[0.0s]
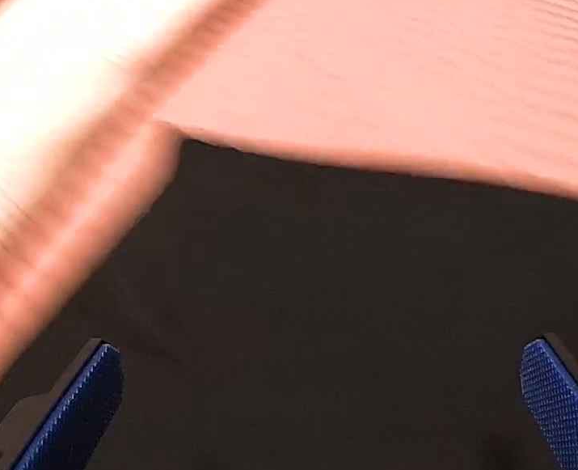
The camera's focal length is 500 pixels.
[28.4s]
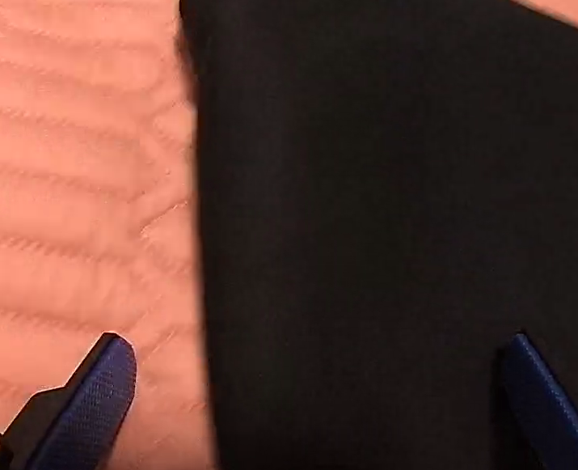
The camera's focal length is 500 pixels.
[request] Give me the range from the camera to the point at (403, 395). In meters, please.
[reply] The point at (403, 395) lies at roughly 0.112 m from the camera.
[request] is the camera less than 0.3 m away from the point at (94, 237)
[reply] Yes.
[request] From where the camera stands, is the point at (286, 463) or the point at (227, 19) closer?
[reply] Checking the point at (286, 463) against the point at (227, 19), the one with less depth is the point at (286, 463).
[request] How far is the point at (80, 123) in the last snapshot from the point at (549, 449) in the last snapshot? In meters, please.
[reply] Measured point to point, the point at (80, 123) in the last snapshot and the point at (549, 449) in the last snapshot are 0.140 m apart.
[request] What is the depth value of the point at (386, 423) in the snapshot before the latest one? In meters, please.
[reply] Along the camera's viewing axis, the point at (386, 423) in the snapshot before the latest one is 0.166 m out.
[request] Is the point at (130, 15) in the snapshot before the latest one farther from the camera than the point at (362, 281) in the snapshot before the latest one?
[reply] Yes.
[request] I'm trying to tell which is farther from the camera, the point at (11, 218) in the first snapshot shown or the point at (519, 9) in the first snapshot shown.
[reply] Comparing how far the point at (11, 218) in the first snapshot shown and the point at (519, 9) in the first snapshot shown are from the camera, the farther is the point at (519, 9) in the first snapshot shown.
